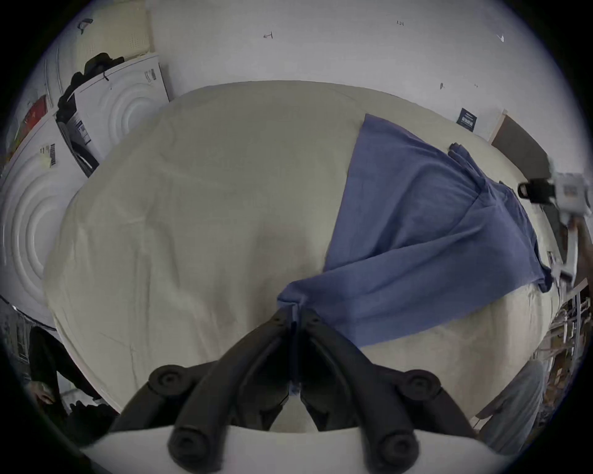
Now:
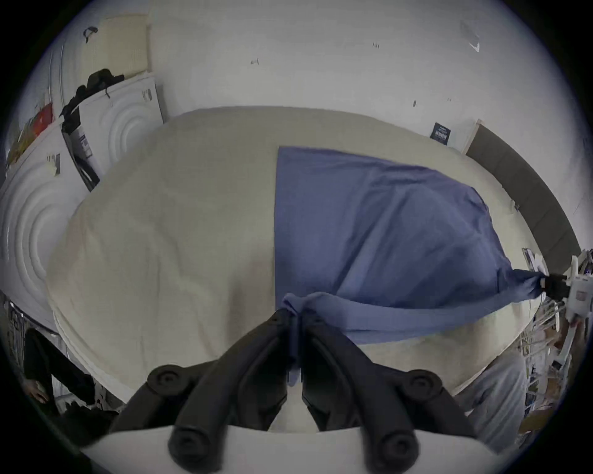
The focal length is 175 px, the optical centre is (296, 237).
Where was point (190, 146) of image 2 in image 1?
[196, 119]
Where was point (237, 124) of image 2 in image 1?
[251, 96]
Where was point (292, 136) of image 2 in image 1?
[318, 107]
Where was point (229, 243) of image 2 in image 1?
[245, 241]
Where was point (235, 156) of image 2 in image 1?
[251, 126]
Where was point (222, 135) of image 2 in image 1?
[234, 106]
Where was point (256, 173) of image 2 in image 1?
[279, 144]
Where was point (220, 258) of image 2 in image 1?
[232, 264]
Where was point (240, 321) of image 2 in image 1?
hidden
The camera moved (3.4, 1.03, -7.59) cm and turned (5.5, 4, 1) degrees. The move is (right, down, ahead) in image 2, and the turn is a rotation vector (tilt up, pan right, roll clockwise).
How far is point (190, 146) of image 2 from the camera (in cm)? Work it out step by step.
Match in image 1: (196, 119)
Lens distortion: too large to triangulate
Depth ~ 40.6 cm
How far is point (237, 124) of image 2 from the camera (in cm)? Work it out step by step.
Match in image 1: (251, 96)
Lens distortion: too large to triangulate
Depth ~ 52.4 cm
